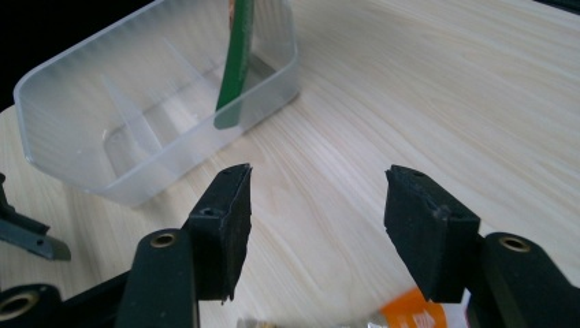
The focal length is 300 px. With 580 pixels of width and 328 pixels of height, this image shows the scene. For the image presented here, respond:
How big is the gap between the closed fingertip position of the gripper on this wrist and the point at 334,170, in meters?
0.155

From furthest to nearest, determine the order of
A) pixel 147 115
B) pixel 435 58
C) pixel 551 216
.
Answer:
pixel 147 115 > pixel 435 58 > pixel 551 216

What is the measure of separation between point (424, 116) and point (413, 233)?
0.223 metres

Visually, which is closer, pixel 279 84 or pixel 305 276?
pixel 305 276

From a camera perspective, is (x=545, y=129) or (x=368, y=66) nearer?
(x=545, y=129)

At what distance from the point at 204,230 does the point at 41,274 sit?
29.8 centimetres

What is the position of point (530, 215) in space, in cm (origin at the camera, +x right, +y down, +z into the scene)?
(17.2, 3.7, 21.1)

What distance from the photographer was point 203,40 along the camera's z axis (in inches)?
13.70

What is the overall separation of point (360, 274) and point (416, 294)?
4.0 cm

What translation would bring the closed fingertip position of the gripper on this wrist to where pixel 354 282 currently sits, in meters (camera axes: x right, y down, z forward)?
(0.038, 0.078, 0.099)

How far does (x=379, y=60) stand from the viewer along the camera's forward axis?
32.6cm

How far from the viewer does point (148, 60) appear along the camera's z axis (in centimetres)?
32.6

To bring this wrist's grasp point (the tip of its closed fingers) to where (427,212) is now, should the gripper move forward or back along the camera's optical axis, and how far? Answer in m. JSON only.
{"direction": "back", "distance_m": 0.038}

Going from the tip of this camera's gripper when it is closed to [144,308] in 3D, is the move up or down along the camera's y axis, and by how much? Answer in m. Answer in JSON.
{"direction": "down", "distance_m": 0.017}

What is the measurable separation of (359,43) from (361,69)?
0.045 m

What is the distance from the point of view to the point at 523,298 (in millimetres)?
50

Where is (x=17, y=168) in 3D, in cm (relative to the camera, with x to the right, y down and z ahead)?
(-32.4, 0.6, 35.1)

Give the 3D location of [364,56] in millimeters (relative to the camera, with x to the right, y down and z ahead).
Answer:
(84, -121, 334)

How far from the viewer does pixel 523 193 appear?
0.220m

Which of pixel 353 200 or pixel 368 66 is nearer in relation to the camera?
pixel 353 200

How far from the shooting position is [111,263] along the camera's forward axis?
0.850 ft

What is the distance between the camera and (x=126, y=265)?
255mm

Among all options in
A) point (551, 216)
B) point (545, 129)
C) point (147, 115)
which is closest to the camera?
point (551, 216)

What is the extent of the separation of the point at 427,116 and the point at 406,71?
0.064m

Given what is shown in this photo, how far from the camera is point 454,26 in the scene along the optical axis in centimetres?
33.1

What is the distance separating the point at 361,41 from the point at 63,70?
12.40 inches

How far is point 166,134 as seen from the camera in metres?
0.330
